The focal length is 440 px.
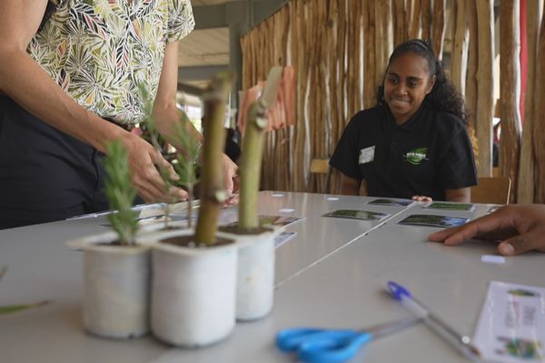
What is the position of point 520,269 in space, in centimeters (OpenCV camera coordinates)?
(40, 14, 72)

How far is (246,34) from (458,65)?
3.97 metres

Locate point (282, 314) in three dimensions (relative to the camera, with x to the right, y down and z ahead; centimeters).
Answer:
(1, 15, 50)

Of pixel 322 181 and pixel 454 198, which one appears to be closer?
pixel 454 198

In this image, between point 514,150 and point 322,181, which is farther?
point 322,181

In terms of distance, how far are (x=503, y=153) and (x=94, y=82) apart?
223 cm

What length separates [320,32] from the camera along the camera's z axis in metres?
4.21

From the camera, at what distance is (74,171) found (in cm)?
121

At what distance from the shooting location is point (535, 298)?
1.88ft

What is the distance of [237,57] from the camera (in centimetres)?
658

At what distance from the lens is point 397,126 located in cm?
226

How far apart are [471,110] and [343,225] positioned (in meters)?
1.97

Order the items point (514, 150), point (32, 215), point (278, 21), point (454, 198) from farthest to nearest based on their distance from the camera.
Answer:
point (278, 21), point (514, 150), point (454, 198), point (32, 215)

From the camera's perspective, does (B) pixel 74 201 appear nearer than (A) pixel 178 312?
No

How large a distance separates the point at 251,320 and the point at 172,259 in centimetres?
13

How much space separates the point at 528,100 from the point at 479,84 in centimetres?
35

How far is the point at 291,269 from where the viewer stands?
2.28ft

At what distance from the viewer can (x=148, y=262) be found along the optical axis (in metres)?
0.42

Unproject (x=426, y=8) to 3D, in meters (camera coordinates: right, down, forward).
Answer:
(1.04, -1.17, 3.00)

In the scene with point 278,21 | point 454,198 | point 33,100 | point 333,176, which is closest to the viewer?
point 33,100

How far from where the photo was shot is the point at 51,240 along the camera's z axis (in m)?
0.88

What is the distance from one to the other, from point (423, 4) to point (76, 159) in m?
2.64

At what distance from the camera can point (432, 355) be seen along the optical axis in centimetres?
42
